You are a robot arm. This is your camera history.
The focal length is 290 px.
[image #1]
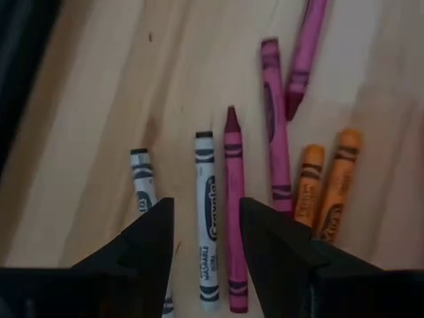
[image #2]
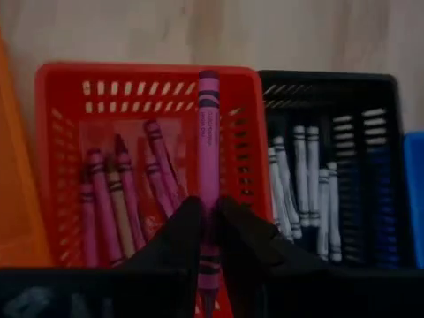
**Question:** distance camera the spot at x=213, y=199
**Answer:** ~4.0 inches.

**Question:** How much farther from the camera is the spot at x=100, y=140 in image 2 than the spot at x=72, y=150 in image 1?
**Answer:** 1.9 inches.

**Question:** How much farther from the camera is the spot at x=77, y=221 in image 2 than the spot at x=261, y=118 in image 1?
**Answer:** 1.0 inches.

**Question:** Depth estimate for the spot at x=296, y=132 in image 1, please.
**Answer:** ~5.4 inches.

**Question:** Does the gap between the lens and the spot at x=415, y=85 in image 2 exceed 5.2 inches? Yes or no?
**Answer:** Yes.

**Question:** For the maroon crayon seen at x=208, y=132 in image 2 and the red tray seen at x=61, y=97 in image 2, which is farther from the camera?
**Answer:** The red tray.

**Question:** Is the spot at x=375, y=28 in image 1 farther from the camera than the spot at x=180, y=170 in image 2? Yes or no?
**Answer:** No.

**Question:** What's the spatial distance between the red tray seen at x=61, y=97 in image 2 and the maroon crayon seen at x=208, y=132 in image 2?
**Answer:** ~3.4 inches.

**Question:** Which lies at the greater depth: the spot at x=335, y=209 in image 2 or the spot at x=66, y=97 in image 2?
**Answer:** The spot at x=335, y=209 in image 2.

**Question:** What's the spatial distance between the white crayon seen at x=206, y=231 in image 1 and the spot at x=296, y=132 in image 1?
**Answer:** ~2.5 inches.

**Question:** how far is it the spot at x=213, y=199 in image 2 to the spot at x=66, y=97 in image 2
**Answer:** ~3.9 inches.

